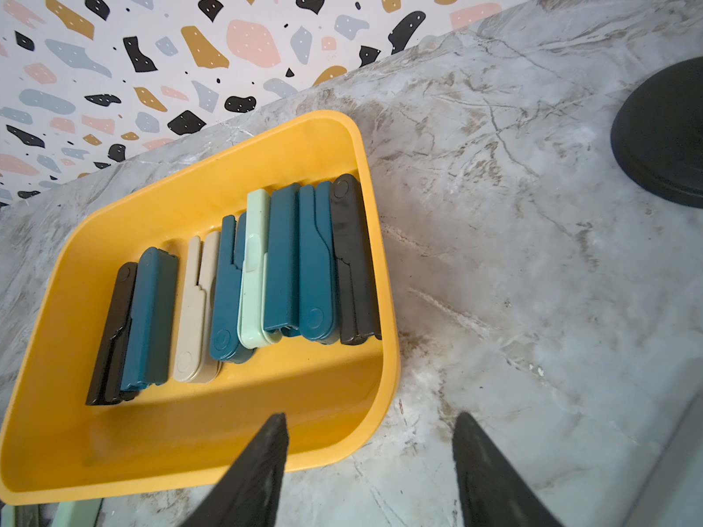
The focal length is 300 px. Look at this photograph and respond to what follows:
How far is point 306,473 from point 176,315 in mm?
213

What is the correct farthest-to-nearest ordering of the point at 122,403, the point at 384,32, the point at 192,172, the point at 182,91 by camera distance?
the point at 182,91, the point at 384,32, the point at 122,403, the point at 192,172

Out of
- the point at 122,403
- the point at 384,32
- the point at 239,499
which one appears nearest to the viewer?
the point at 239,499

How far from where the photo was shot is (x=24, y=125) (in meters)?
0.494

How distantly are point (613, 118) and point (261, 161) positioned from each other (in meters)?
0.307

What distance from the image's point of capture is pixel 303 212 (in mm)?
279

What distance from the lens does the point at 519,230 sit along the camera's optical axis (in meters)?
0.226

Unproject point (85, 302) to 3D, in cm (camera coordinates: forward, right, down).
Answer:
(33.7, -28.5, 3.9)

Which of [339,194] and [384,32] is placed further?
[384,32]

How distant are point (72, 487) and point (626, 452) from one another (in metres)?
0.361

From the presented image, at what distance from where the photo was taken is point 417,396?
0.710 ft

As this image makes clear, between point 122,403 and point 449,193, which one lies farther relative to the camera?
point 122,403

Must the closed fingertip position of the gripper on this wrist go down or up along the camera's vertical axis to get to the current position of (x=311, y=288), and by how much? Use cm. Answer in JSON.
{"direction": "up", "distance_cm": 3.1}

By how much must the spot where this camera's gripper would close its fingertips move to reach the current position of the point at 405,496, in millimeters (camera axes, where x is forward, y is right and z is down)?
(104, 30, 97)

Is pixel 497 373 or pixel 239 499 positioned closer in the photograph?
pixel 239 499

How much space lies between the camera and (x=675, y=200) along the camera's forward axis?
0.189 metres

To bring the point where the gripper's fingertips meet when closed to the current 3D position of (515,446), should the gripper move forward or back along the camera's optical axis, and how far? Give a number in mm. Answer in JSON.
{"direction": "forward", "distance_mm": 88}

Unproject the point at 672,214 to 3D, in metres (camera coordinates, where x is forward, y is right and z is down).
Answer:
(0.188, 0.222, -0.032)

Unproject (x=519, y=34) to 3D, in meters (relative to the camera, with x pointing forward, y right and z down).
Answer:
(0.290, 0.173, -0.220)

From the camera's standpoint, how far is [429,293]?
23.8 cm

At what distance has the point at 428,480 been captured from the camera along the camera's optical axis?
0.645 ft

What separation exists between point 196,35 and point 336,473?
0.460 meters

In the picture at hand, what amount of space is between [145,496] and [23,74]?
518 mm

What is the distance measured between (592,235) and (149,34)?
507mm

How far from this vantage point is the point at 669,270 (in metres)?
0.179

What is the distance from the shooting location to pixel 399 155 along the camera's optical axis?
11.73 inches

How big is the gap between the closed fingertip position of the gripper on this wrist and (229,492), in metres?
0.045
